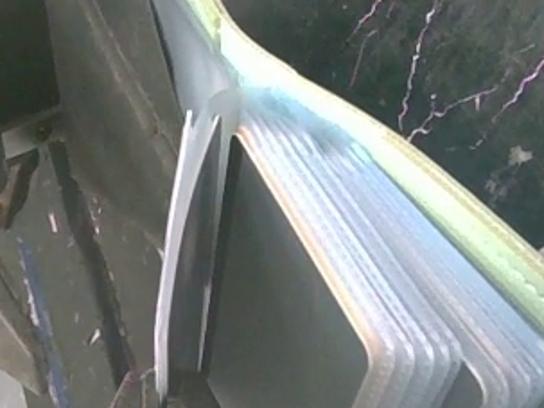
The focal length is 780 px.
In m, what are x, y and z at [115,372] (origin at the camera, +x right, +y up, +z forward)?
(-0.067, -0.072, 0.321)

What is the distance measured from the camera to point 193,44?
0.172 meters

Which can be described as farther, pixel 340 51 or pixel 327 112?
pixel 340 51

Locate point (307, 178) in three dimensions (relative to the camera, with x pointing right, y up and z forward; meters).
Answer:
(0.006, 0.004, 0.143)

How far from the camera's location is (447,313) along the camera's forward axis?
4.90 inches

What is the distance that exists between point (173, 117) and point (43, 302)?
26.1 centimetres

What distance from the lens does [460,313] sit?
0.407 feet

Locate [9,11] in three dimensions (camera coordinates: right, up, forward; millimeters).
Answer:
(-64, 47, 189)

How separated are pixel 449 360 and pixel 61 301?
0.290 meters

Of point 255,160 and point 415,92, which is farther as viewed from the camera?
point 415,92

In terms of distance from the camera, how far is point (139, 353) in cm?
29.9

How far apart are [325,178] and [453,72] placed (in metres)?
0.039

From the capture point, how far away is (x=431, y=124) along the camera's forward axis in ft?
0.549

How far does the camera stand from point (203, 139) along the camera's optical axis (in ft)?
0.506

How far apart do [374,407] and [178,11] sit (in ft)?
0.330

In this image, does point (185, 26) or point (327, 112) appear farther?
point (185, 26)

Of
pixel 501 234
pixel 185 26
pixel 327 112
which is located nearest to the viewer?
pixel 501 234

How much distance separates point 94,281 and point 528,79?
0.773ft

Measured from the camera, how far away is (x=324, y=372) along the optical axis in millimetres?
127

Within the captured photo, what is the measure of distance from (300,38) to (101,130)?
0.057 meters

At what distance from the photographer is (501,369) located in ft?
0.387

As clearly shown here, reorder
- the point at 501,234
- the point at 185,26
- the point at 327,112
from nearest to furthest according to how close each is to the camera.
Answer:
the point at 501,234
the point at 327,112
the point at 185,26

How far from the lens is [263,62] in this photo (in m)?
0.163
